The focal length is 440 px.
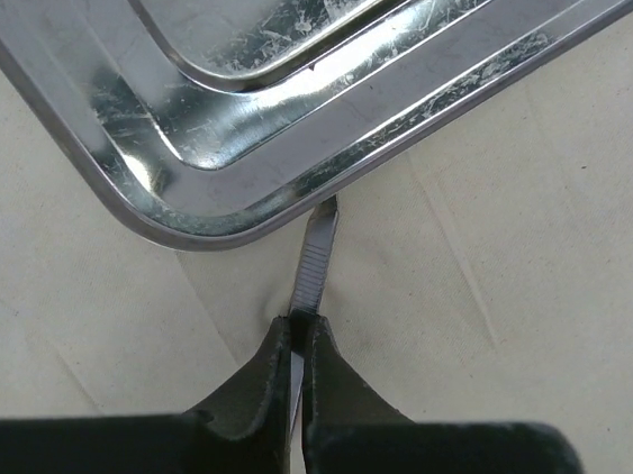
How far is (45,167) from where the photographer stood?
0.12 m

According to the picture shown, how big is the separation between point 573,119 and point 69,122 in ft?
0.46

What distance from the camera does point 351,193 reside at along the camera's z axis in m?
0.13

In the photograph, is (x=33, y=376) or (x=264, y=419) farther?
(x=33, y=376)

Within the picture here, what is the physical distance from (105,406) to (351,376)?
95mm

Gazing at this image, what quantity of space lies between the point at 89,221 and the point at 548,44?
0.448ft

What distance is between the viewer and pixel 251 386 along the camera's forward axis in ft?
0.29

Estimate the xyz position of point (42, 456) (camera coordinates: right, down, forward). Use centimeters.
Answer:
(-2.0, 1.6, 3.2)

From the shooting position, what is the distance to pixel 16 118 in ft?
0.39

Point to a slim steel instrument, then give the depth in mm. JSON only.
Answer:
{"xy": [315, 256], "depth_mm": 130}

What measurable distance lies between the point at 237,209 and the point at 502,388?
4.21 inches

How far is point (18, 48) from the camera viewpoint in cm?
11.4

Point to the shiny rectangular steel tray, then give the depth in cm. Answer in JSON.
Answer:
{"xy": [132, 124], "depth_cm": 12.0}

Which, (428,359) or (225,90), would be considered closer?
(225,90)

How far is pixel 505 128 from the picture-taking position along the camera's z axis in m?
0.12

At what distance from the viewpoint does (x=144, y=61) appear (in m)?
0.12

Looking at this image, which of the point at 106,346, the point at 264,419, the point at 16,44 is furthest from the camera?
the point at 106,346

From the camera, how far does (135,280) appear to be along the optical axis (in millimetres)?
130

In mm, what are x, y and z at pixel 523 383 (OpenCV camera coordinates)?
(71, 51, 146)
